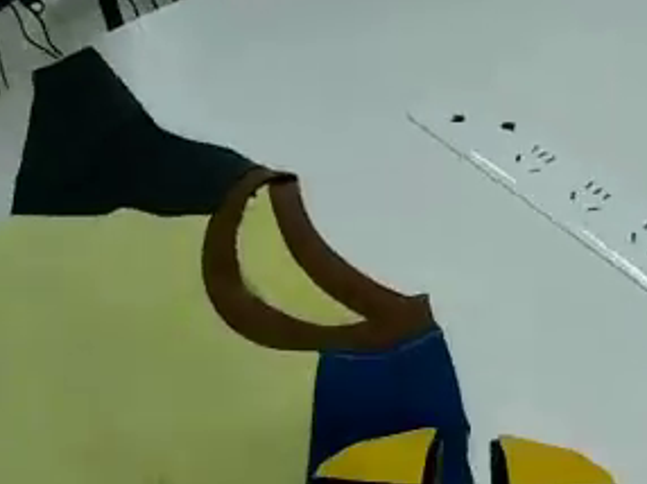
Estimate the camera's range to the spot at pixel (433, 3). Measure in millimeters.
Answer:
441
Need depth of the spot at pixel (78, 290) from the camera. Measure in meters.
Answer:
0.249
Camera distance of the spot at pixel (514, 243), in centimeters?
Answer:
22.5
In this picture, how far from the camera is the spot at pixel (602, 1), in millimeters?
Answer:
422
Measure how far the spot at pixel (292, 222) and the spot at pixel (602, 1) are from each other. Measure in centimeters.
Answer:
44.8
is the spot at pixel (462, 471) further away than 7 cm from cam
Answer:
Yes.
